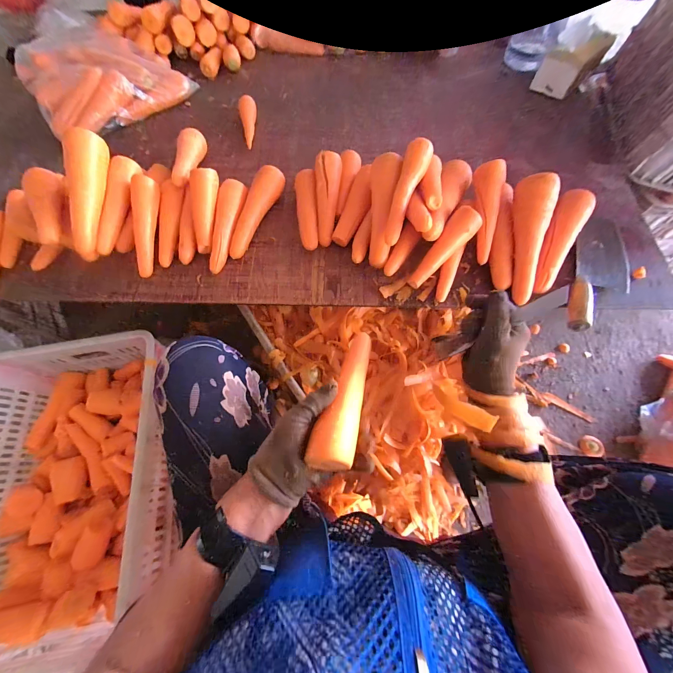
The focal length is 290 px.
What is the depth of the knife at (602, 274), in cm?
49.3
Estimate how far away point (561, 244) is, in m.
0.48
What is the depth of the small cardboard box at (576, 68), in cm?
67.8
